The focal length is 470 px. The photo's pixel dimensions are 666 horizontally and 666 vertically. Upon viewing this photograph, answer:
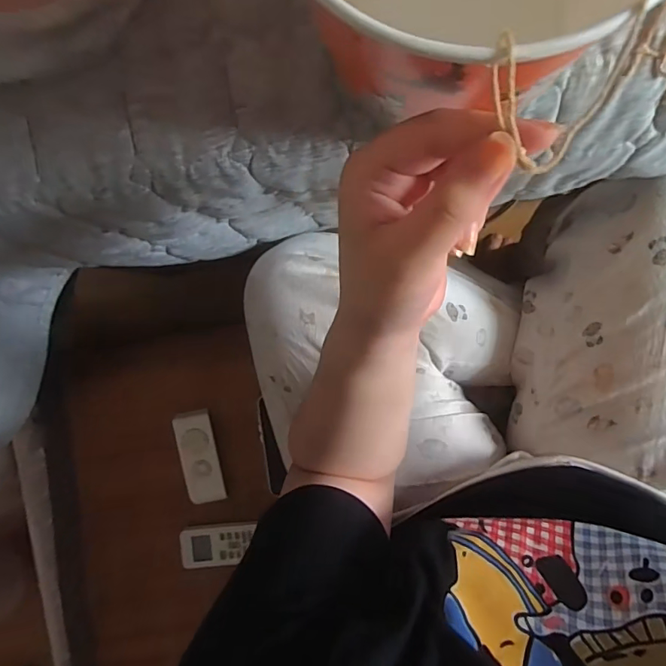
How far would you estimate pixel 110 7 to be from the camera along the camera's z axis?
0.895ft

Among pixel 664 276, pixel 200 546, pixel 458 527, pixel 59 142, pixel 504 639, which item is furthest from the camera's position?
pixel 200 546

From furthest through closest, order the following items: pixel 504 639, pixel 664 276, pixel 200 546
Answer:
pixel 200 546
pixel 664 276
pixel 504 639

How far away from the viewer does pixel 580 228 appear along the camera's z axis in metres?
0.471

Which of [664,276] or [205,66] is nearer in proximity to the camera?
[205,66]

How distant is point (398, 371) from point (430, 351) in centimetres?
21.7

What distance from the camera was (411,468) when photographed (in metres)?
0.465

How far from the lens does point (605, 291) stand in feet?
1.437

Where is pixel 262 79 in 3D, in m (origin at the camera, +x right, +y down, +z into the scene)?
(-0.041, -0.150, 0.279)

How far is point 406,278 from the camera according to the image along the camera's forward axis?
18.9 centimetres

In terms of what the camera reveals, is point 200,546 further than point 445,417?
Yes

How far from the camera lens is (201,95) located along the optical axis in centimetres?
28.3

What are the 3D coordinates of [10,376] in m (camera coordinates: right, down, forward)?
(-0.370, 0.051, 0.557)

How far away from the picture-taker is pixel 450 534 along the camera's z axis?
0.316 metres

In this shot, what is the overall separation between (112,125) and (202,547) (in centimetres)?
55.3

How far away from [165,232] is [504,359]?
0.375 m

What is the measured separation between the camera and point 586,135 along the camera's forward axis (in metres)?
0.295

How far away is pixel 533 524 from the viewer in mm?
327

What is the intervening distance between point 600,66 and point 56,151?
1.073 ft

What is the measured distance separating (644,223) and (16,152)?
497mm

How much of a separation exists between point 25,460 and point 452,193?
742 millimetres

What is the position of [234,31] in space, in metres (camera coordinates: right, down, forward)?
(-0.058, -0.179, 0.279)
